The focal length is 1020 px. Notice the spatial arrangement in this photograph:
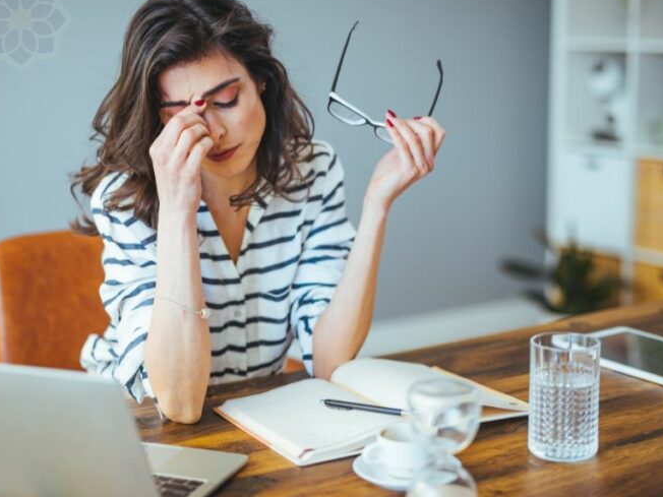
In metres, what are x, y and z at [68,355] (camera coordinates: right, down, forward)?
(-0.53, 0.21, 2.04)

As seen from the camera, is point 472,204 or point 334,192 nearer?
point 334,192

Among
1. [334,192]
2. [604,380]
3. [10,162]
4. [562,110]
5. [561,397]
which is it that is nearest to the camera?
[561,397]

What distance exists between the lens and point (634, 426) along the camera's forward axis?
1413 millimetres

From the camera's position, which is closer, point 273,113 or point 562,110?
point 273,113

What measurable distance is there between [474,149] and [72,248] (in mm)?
2177

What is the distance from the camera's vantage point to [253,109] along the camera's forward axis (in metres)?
1.73

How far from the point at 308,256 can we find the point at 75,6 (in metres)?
1.54

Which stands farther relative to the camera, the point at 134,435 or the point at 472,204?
the point at 472,204

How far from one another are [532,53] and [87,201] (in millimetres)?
1862

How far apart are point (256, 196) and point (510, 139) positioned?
7.84ft

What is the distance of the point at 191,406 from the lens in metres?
1.44

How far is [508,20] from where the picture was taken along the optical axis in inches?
154

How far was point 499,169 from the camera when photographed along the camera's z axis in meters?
4.01

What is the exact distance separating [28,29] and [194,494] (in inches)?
73.7

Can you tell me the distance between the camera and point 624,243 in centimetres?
374

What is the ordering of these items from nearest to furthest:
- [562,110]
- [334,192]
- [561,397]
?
[561,397], [334,192], [562,110]

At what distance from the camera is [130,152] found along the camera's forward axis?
5.56 ft

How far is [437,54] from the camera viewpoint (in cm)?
374

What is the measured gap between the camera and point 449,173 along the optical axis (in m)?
3.87

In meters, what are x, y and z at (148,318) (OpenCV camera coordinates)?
(-0.29, 0.11, 1.61)

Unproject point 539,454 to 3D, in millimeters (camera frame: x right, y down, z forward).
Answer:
(268, 266, 1308)

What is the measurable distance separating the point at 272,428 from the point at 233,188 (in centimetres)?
59
